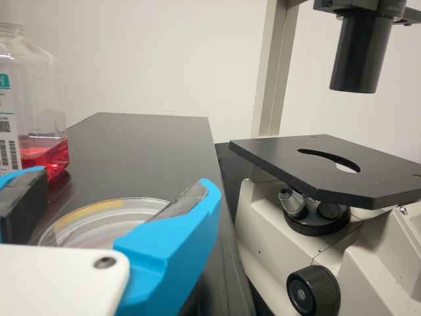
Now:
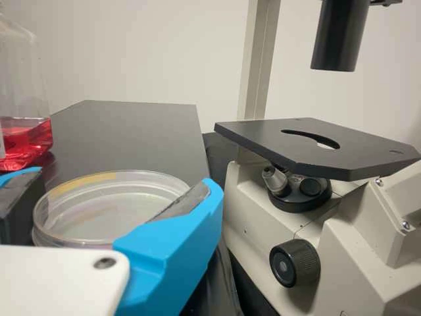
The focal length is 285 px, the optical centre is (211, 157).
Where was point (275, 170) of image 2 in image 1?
[293, 191]
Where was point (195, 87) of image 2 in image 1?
[207, 99]
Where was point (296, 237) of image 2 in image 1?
[314, 263]
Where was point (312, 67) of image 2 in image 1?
[330, 87]
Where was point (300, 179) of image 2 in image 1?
[318, 201]
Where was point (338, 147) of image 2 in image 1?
[358, 170]
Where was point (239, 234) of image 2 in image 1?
[253, 255]
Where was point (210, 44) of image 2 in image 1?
[222, 56]
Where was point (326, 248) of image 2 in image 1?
[347, 277]
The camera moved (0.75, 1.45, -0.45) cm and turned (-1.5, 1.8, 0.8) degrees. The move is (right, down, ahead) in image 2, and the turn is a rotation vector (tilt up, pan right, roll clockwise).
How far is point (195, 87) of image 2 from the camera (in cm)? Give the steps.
Same point in image 1: (207, 99)
Lens distortion: small
Corrected for the turn = (207, 99) rotated by (1.5, -1.8, -0.8) degrees = (197, 91)
Disparity in y = 91 - 87 = 4 px, too small to triangulate
Depth ≈ 109.2 cm
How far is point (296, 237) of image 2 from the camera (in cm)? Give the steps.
Same point in image 1: (314, 263)
Lens distortion: small
Corrected for the turn = (314, 263) rotated by (1.5, -1.8, -0.8) degrees = (304, 252)
Disparity in y = 252 - 237 = 15 px
Pixels from centre = 252 - 157 = 95 px
Depth = (focal length * move down - pixels from centre * move ahead) / disparity = (285 * 1.45 - 95 * (-0.45)) / 15 = (413.25 - (-42.75)) / 15 = 456 / 15 = 30.4 cm
